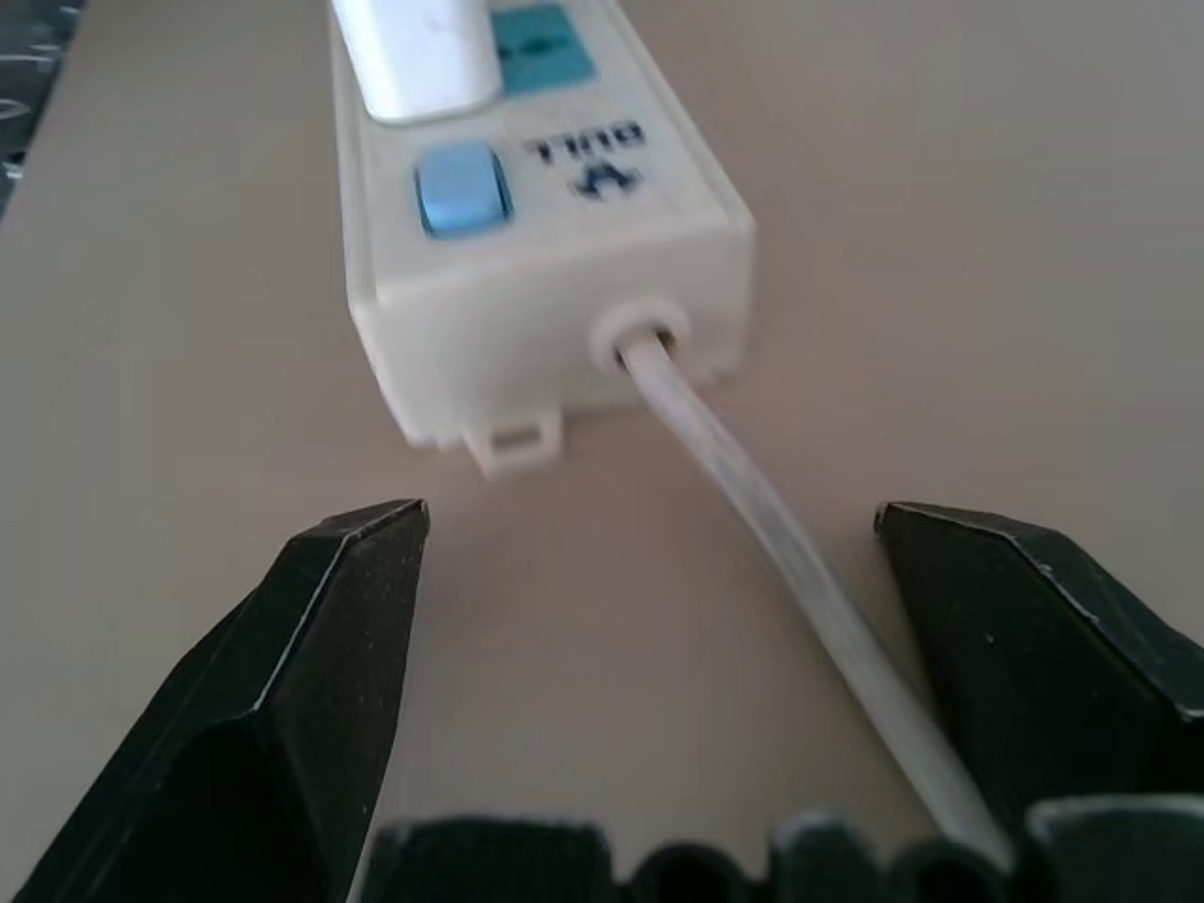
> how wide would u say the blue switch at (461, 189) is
13 millimeters
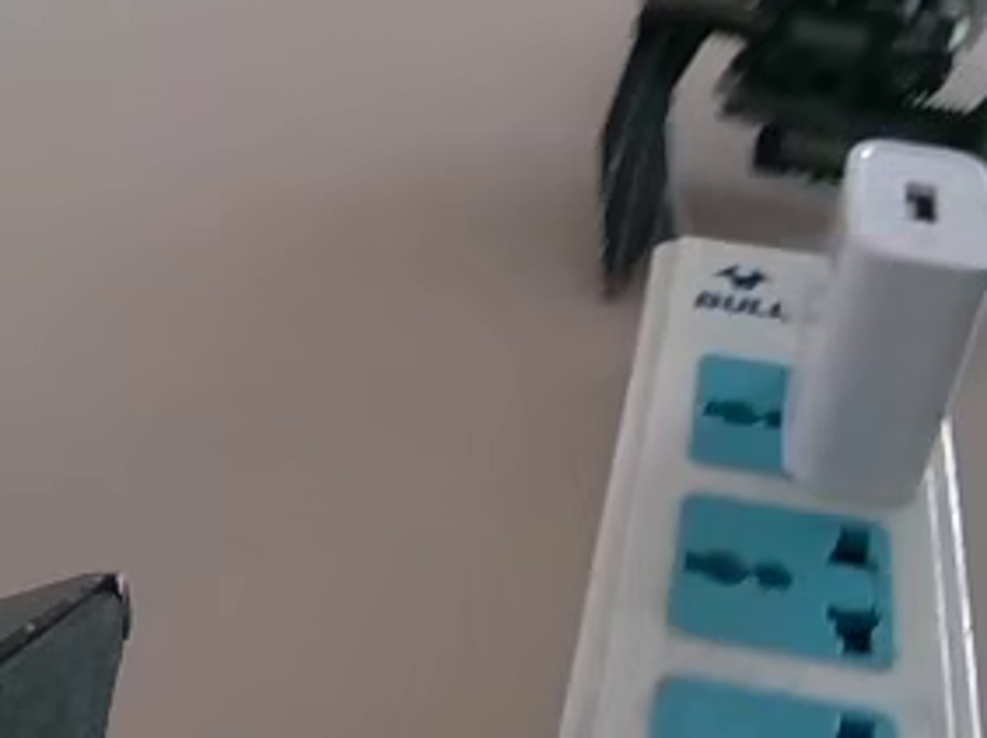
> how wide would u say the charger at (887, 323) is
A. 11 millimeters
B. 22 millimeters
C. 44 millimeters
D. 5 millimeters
B
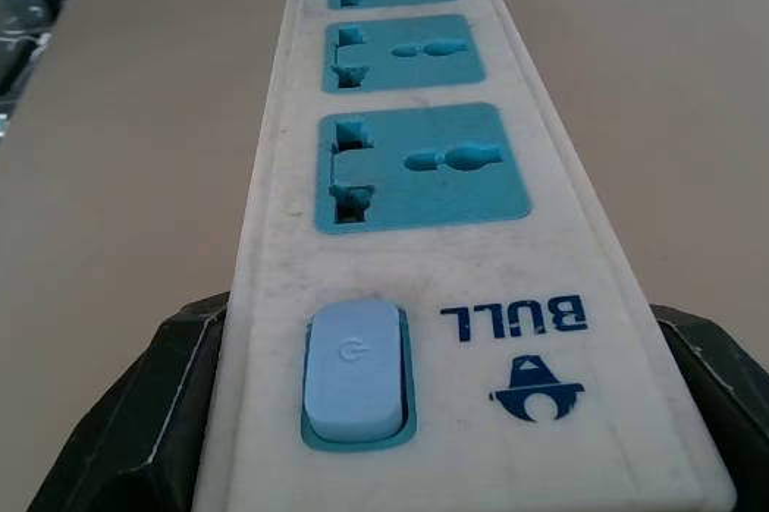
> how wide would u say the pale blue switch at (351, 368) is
11 millimeters
